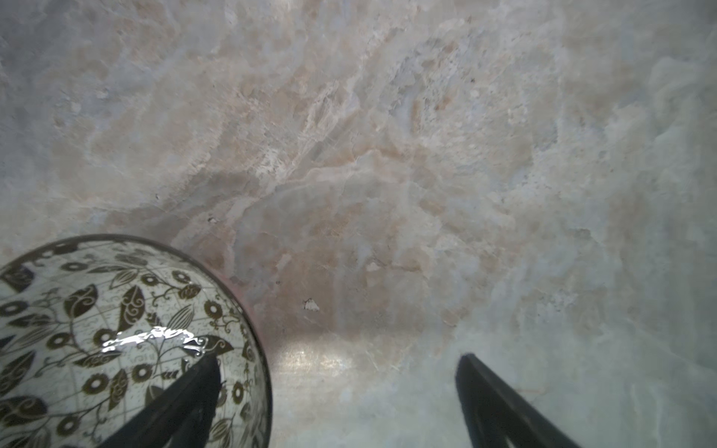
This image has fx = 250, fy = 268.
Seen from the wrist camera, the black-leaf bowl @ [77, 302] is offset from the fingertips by 122 mm left.
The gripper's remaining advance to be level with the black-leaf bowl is 30 mm.
